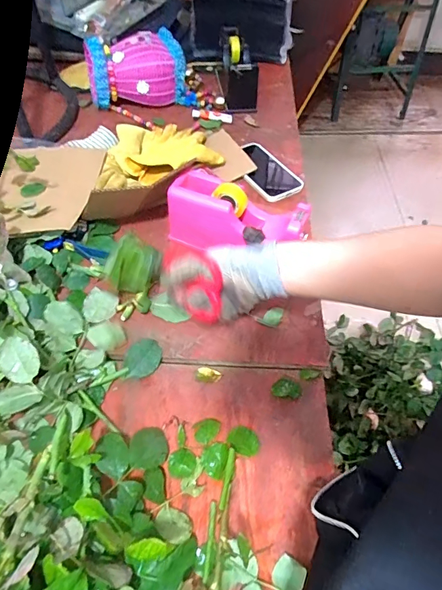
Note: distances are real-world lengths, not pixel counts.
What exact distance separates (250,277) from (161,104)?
23.72 inches

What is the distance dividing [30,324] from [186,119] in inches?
21.84

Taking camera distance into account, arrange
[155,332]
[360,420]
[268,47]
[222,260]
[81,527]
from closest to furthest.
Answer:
1. [81,527]
2. [222,260]
3. [155,332]
4. [268,47]
5. [360,420]

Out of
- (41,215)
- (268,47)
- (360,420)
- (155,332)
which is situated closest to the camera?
(155,332)

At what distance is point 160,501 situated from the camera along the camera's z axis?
1.378ft

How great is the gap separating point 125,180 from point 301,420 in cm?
47.8

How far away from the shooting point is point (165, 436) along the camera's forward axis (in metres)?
0.463

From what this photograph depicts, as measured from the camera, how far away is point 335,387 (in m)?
1.364

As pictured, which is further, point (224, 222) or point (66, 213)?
point (66, 213)

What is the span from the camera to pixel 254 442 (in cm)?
46.0

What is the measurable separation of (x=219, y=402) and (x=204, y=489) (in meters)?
0.097

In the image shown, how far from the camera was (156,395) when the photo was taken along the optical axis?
1.633 ft

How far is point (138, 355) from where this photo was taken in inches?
20.20

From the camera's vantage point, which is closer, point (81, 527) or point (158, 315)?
point (81, 527)

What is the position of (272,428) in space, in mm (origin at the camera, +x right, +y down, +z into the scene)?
(58, 153, 471)

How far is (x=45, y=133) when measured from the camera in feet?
2.617

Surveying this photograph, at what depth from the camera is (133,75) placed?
2.722ft

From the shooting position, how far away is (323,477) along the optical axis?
443 mm

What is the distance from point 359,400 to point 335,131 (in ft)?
6.268

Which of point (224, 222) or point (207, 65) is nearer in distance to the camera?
point (224, 222)

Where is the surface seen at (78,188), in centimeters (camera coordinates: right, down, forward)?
(-23.2, -17.3, 67.3)

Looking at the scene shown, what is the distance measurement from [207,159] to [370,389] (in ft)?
3.217

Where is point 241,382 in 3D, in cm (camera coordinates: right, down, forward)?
(2.5, 10.8, 50.8)
